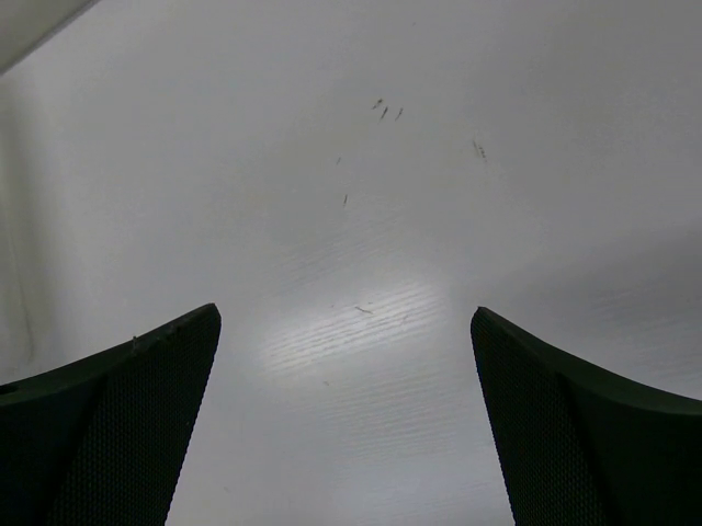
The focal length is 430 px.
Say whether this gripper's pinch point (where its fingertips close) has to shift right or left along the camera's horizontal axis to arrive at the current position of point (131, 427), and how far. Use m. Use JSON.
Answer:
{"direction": "left", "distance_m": 0.045}

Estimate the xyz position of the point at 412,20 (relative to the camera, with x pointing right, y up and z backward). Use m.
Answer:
(0.044, 0.203, -0.362)

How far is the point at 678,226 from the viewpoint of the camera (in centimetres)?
28.6

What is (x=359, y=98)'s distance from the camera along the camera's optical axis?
0.375 metres

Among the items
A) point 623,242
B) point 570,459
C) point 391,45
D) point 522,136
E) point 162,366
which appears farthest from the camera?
point 391,45

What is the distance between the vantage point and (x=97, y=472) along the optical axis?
0.083m

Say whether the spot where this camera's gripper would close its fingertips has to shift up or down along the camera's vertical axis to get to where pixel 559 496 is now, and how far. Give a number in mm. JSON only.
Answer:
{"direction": "down", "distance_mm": 26}

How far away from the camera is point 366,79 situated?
1.225ft

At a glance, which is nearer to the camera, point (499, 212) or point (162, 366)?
point (162, 366)

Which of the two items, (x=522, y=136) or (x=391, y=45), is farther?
(x=391, y=45)

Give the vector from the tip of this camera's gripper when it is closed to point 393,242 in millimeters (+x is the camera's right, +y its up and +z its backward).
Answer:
(33, 33, -207)

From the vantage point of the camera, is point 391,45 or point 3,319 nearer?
point 391,45

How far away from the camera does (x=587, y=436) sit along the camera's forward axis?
7.1cm

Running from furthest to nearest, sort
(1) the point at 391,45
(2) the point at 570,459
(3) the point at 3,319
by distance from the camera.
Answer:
(3) the point at 3,319 → (1) the point at 391,45 → (2) the point at 570,459

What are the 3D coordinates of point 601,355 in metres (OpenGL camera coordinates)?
(0.167, -0.066, -0.296)

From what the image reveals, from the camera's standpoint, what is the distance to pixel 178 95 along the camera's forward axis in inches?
17.68

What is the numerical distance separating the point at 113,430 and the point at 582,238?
0.307m

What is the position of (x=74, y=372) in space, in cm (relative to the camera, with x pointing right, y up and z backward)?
(-5.9, -2.3, -8.8)

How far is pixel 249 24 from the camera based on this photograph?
422 mm

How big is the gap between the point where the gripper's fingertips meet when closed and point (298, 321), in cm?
24.1

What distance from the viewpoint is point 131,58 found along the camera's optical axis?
0.478 m

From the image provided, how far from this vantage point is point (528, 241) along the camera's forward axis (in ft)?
1.047

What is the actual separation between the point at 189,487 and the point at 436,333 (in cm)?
28.8

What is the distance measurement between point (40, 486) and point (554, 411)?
9.2 centimetres

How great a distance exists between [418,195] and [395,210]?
2.3 centimetres

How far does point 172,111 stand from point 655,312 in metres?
0.470

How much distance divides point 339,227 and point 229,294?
0.419ft
